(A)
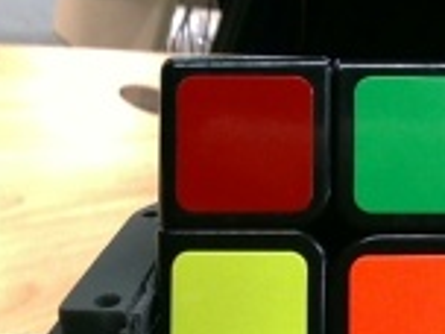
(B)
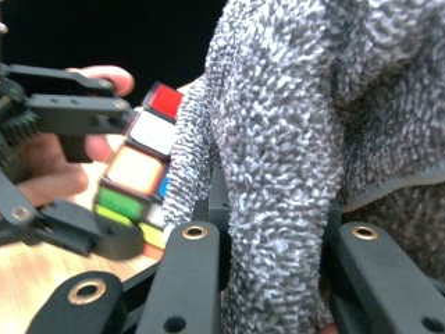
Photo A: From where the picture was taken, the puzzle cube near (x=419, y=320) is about 2.9 in away.
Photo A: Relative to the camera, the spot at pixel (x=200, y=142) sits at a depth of 3.3 in.
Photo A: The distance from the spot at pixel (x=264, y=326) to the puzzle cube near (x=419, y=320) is 0.8 in.
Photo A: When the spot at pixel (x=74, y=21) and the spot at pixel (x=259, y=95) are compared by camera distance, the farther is the spot at pixel (x=74, y=21).
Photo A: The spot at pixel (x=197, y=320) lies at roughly 3.2 in from the camera.
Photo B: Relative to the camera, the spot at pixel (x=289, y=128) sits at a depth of 2.6 in.
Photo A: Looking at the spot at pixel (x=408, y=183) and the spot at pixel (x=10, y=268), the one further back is the spot at pixel (x=10, y=268).
